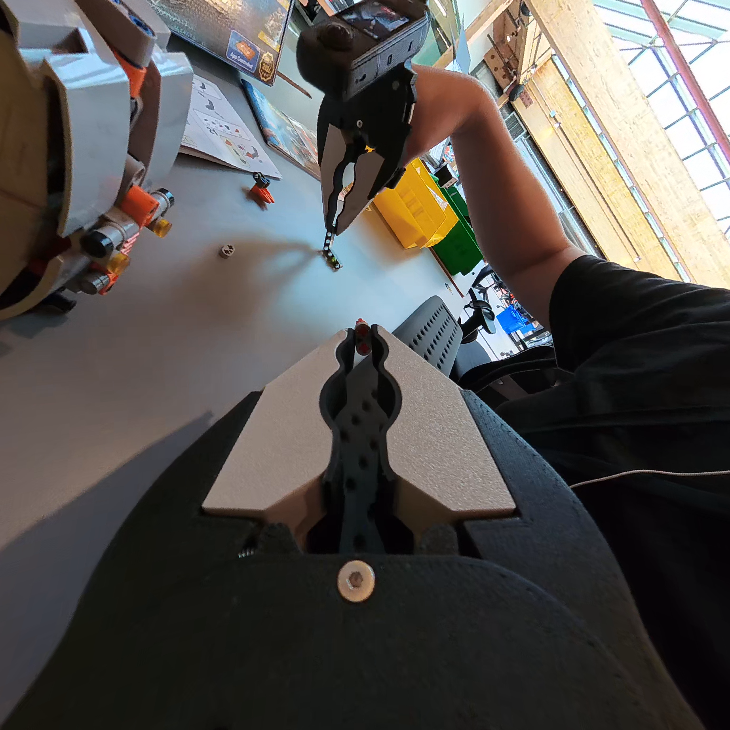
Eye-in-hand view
- How far does the camera sit from the surface at (133, 39)? Tell me briefly.
- 3.2 inches.
- What depth does the camera see the surface at (200, 6) at? Tell me briefly.
- The surface at (200, 6) sits about 12.3 inches away.
- Determine whether the surface at (127, 326) or the surface at (643, 168) is closer to the camera. Tell me briefly.
- The surface at (127, 326), I think.
- I'd like to know which is nearer the camera: the surface at (318, 16) or the surface at (463, 463). Tell me briefly.
- Closer: the surface at (463, 463)
- How distant is the surface at (127, 326) from the surface at (133, 39)? Tell me briefly.
- The distance is about 4.9 inches.
- Looking at this photo, what's the depth of the surface at (94, 84)? Tell me briefly.
- Its depth is about 2.8 inches.
- what is distance between the surface at (643, 168) and the surface at (94, 84)
Tell me briefly.
- Roughly 266.0 inches.
- Taking depth into account, what's the distance between the surface at (318, 16) and the surface at (200, 6)? Tell me briefly.
- ~98.3 inches
